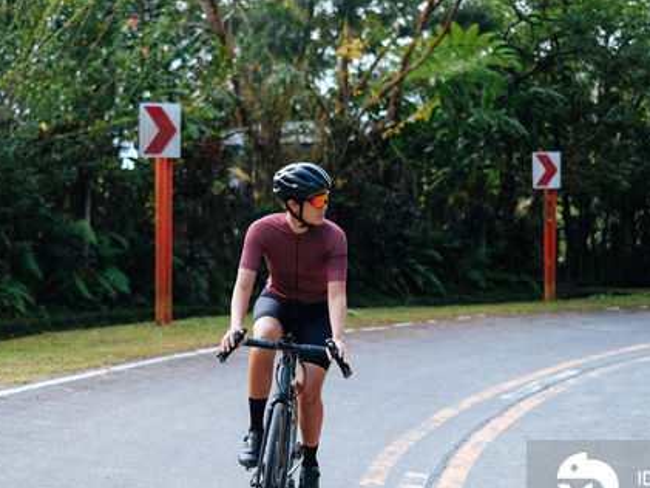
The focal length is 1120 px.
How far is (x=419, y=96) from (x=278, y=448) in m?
18.9

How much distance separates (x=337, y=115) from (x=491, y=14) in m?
5.16

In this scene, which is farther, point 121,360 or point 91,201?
point 91,201

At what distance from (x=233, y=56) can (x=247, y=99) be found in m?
1.02

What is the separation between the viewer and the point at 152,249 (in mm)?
18949

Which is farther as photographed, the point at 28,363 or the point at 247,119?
the point at 247,119

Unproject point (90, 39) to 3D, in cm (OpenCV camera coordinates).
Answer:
(-372, -324, 1760)

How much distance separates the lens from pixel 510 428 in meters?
9.10

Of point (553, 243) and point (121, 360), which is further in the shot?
point (553, 243)

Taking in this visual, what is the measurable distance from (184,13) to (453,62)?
17.7ft

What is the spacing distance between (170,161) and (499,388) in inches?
276

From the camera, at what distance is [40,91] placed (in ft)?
53.7

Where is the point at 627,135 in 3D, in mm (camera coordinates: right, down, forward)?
(7602, -2735, 28440)

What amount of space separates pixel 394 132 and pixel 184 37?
479cm

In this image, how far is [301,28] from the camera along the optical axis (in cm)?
1980

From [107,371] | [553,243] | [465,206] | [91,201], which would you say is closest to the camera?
[107,371]

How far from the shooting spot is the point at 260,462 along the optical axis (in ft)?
18.6

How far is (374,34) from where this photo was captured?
2195 cm

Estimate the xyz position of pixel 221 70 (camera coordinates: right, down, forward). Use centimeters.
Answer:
(-199, -333, 2142)

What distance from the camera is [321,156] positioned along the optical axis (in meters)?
22.8

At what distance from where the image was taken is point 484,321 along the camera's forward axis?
18.3 metres

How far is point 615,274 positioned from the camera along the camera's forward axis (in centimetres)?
3055

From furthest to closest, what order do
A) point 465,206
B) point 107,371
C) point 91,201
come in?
point 465,206 → point 91,201 → point 107,371
